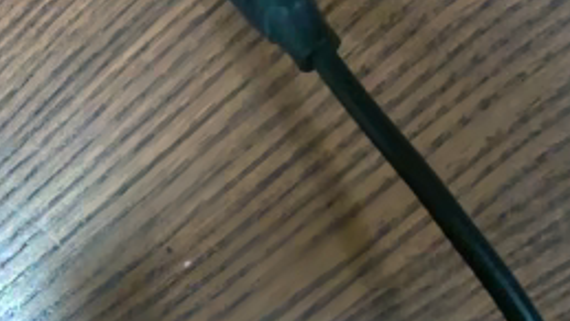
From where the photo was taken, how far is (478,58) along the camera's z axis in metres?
0.101

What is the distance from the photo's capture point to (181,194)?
4.30 inches

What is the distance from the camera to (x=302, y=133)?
105mm

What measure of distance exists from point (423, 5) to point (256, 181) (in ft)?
0.112

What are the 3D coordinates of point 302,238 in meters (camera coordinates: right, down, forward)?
(0.002, 0.012, 0.107)

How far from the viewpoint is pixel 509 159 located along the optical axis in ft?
0.334

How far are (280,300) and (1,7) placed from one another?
6.3cm

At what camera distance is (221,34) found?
0.106 meters

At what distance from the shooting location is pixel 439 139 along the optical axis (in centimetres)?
10.3

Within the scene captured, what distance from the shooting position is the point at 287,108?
4.15 inches

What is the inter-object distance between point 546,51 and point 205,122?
0.158 ft

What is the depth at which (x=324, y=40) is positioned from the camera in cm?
9.5

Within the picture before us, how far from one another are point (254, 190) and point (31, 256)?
0.129 feet

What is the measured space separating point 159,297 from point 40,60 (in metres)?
0.042

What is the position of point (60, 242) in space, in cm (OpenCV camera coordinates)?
(-3.7, 1.3, 11.3)

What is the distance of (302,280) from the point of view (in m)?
0.108

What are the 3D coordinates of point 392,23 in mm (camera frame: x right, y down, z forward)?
(15, -19, 102)
